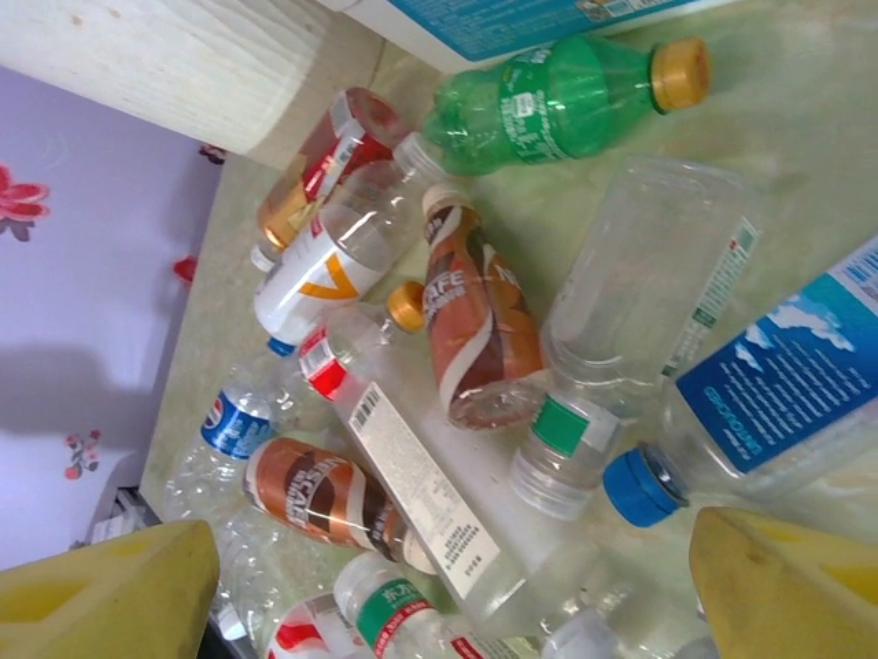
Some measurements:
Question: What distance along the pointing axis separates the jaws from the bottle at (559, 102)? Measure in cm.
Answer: Looks like 21.8 cm.

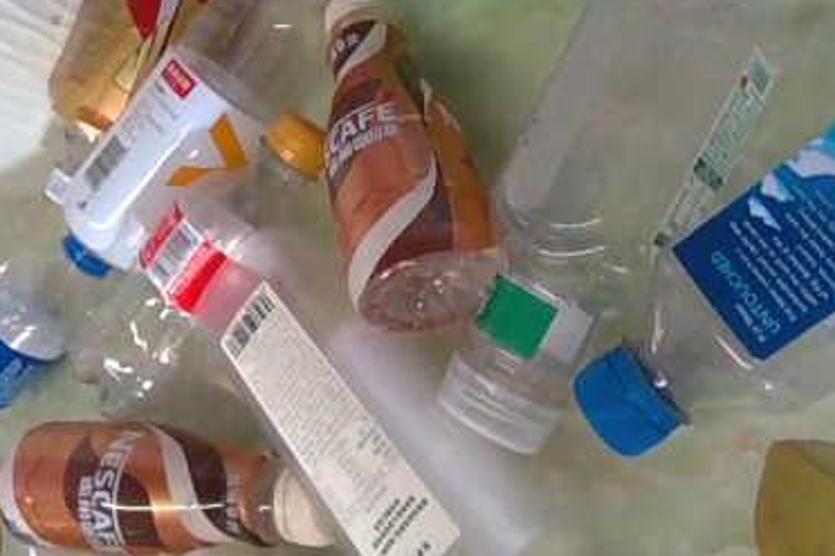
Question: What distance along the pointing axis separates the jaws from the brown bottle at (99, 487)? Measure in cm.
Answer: Looks like 20.4 cm.

